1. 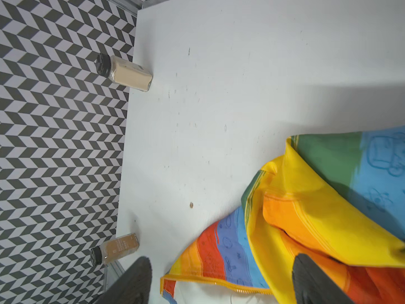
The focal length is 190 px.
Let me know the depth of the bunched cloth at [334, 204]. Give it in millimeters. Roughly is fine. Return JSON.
{"result_mm": 136}
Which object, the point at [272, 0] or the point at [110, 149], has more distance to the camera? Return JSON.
{"result": "point at [110, 149]"}
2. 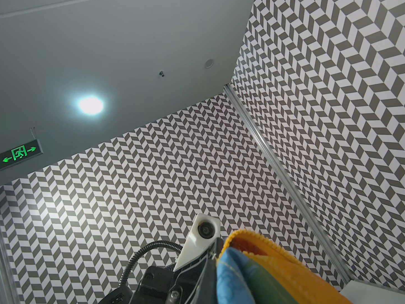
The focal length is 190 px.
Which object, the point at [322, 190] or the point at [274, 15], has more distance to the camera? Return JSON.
{"result": "point at [322, 190]"}
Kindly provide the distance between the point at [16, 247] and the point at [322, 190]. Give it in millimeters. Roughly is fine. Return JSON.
{"result_mm": 1051}
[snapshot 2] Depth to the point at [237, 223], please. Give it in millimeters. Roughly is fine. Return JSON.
{"result_mm": 720}
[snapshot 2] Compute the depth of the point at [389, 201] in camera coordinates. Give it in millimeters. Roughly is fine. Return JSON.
{"result_mm": 458}
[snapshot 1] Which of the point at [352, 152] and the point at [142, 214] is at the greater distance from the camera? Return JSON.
{"result": "point at [142, 214]"}
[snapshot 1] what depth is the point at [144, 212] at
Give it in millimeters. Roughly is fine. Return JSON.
{"result_mm": 507}
